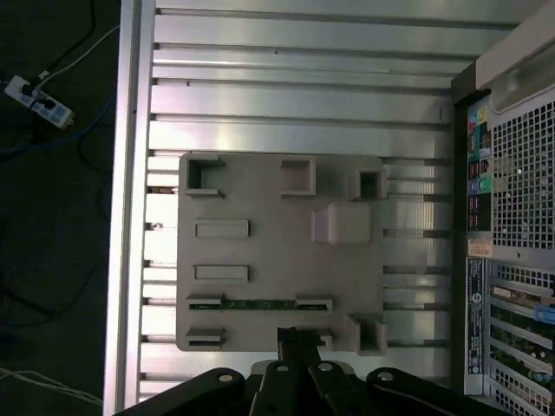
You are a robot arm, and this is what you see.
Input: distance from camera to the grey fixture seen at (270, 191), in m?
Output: 0.365 metres.
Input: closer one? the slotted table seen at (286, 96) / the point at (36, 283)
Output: The slotted table seen at (286, 96).
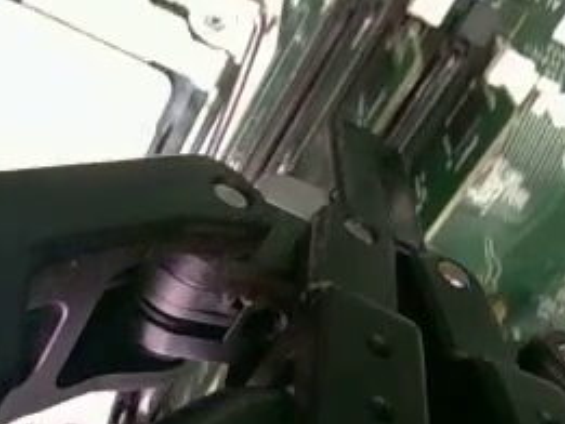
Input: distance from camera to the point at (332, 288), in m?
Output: 0.102 metres.
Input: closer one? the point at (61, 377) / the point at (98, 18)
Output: The point at (61, 377).
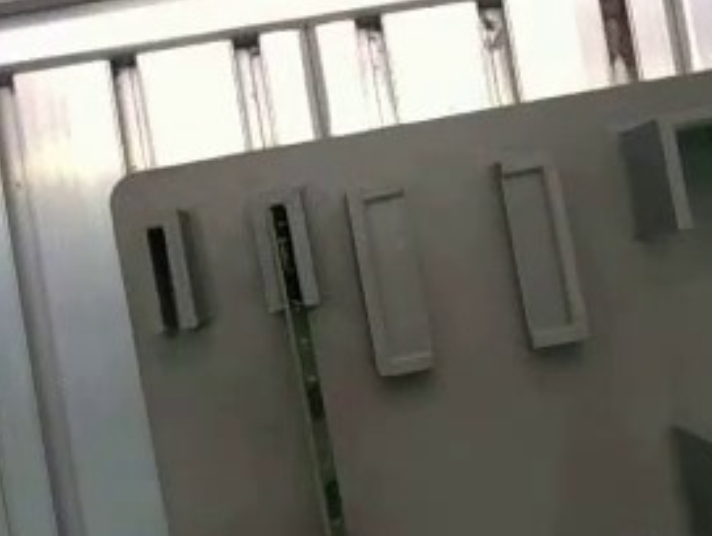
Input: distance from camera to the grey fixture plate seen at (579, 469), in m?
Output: 0.328 metres.
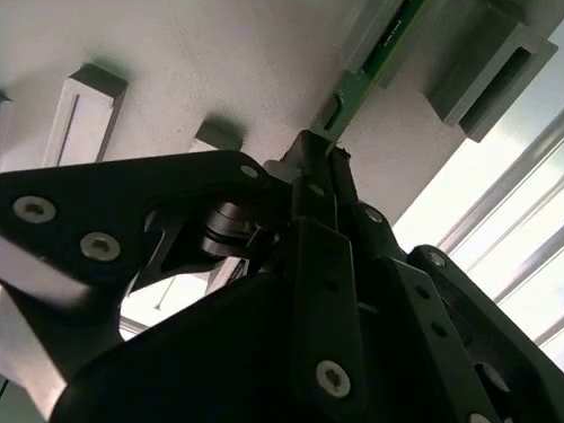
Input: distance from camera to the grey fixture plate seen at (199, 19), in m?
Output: 0.147 metres.
